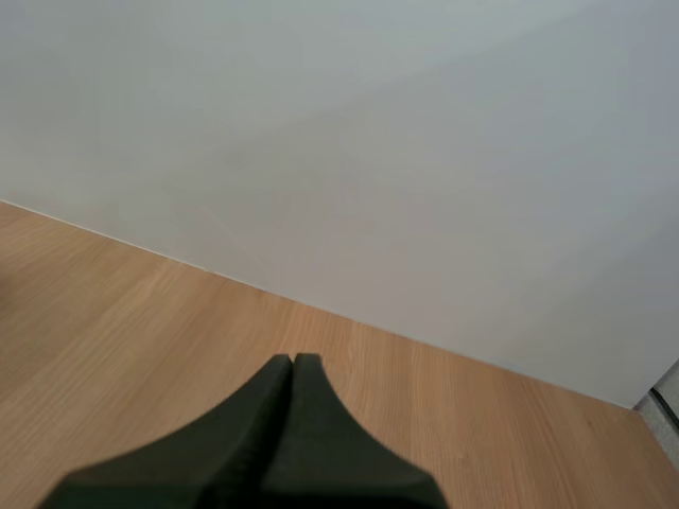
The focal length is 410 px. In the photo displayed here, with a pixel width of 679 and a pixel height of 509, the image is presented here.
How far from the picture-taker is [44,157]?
51.5cm

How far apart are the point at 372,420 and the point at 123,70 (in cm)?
46.3

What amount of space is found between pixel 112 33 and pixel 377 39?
0.913ft

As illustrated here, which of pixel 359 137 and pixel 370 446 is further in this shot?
pixel 359 137

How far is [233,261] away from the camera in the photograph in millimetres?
547

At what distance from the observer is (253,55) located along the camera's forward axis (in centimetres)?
42.0

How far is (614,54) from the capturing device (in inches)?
14.86

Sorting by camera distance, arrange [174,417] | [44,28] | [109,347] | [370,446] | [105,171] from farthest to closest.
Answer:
1. [105,171]
2. [44,28]
3. [109,347]
4. [174,417]
5. [370,446]

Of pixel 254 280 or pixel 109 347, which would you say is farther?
pixel 254 280

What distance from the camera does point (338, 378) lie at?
18.21 inches

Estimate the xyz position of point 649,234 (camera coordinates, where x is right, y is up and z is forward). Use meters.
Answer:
(0.341, 0.026, 0.451)

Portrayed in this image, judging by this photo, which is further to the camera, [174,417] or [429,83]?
[429,83]

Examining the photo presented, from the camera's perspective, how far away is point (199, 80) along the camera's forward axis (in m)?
0.440

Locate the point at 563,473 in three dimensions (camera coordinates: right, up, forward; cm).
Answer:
(23.8, -23.1, 43.7)

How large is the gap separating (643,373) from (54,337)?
699 mm

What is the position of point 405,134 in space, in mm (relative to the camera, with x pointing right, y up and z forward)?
(68, 133, 437)

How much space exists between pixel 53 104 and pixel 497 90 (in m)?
0.498

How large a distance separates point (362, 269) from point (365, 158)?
143mm

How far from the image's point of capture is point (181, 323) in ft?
1.515

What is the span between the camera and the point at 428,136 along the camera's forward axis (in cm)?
43.5

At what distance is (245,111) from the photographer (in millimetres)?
450

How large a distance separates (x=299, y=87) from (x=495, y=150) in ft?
0.710

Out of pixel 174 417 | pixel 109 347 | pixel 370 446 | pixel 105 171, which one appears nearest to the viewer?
pixel 370 446
